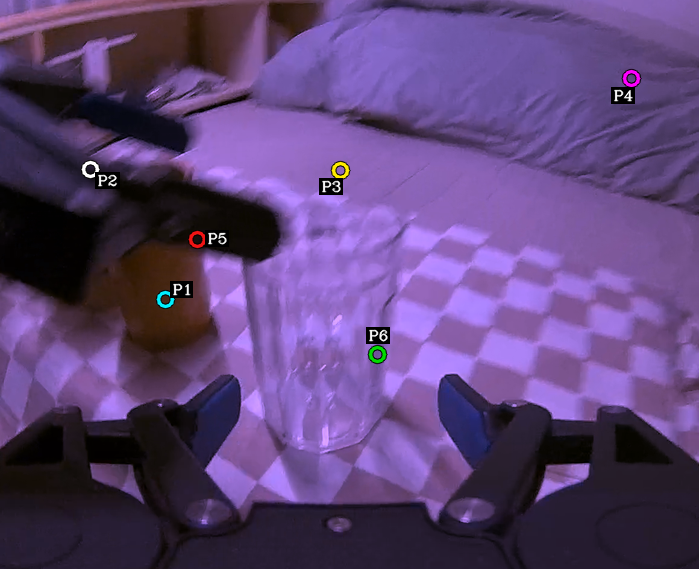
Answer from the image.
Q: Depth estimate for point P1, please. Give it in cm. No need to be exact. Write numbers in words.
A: twenty-eight centimetres
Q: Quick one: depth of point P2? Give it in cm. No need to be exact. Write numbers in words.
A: eight centimetres
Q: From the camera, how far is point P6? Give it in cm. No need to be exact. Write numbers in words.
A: twenty-one centimetres
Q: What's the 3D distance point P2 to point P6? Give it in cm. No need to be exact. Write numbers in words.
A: sixteen centimetres
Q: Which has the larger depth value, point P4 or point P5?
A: point P4
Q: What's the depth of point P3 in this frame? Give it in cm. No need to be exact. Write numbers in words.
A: seventy-nine centimetres
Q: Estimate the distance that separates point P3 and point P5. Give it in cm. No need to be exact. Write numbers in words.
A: seventy-one centimetres
